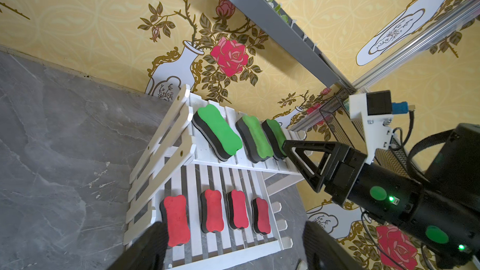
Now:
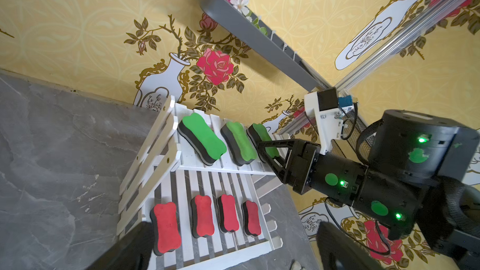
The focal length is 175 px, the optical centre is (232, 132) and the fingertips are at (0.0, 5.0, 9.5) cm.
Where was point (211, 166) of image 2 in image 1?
[225, 161]
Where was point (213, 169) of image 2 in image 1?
[228, 165]
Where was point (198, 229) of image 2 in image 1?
[207, 224]
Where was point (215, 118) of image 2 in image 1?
[230, 111]
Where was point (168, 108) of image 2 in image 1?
[182, 97]
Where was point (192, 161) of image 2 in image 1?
[206, 155]
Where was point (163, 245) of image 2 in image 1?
[173, 238]
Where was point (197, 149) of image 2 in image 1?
[211, 143]
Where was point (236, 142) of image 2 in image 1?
[252, 138]
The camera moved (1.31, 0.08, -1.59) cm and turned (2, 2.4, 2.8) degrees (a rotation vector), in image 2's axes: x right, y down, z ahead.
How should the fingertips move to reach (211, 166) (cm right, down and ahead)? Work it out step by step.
Match in image 1: (225, 161)
Lens distortion: small
With the camera's turn undone = (225, 161) rotated by (-2, -2.4, -2.8) degrees = (219, 168)
Disparity in x = 219 − 211 = 8 px, too small to triangulate
Depth ≈ 24.4 cm
Right of the camera ≈ -3.0 cm
Down from the camera ≈ 4.3 cm
Offset = (right, down, depth) − fingertips = (-3.0, 4.3, 24.4) − (0.0, 5.0, 9.5) = (-3.0, -0.7, 14.9) cm
Between the fingers? no
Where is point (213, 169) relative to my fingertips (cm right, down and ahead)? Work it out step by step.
Match in image 1: (228, 165)
Lens distortion: small
With the camera's turn undone = (228, 165) rotated by (-2, -2.4, -2.8) degrees = (222, 172)
Disparity in x = 222 − 213 = 9 px, too small to triangulate
Depth ≈ 24.8 cm
Right of the camera ≈ -2.7 cm
Down from the camera ≈ 4.9 cm
Offset = (right, down, depth) − fingertips = (-2.7, 4.9, 24.8) − (0.0, 5.0, 9.5) = (-2.7, -0.1, 15.3) cm
Between the fingers? no
